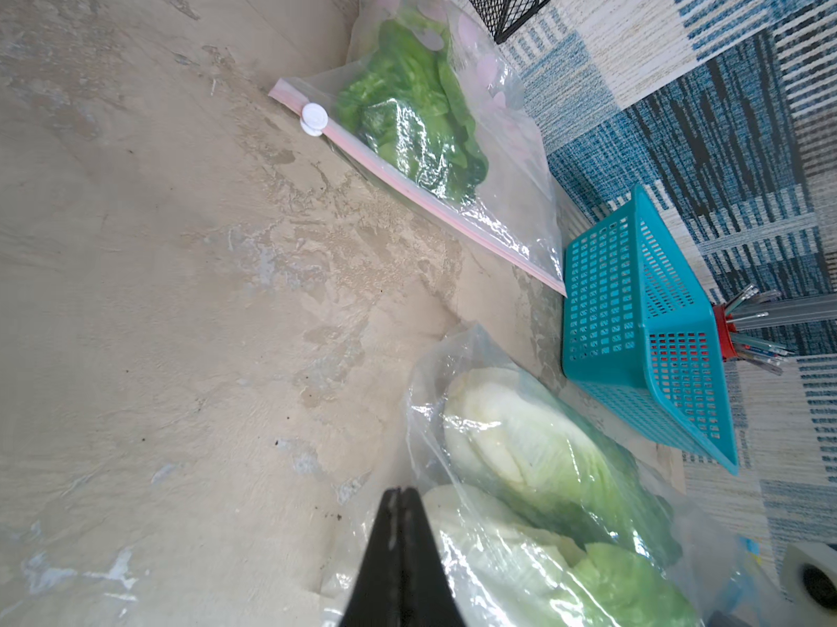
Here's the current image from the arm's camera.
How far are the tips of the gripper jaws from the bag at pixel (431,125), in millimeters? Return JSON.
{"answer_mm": 213}

